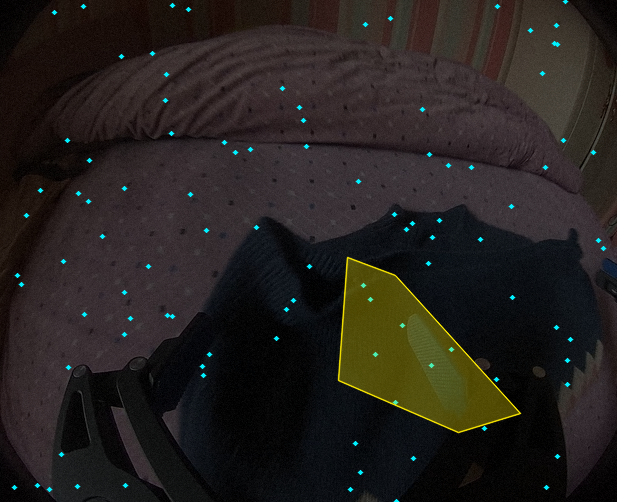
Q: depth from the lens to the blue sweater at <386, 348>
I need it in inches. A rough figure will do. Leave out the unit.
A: 7
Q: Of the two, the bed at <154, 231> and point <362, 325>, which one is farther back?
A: bed at <154, 231>
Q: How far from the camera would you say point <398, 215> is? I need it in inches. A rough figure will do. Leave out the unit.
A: 10
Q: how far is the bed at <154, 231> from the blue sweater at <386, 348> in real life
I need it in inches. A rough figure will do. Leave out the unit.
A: 12
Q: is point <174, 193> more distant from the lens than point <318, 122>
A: no
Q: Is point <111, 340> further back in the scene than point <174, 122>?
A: no
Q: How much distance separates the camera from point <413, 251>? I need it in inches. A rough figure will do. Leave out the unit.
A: 9
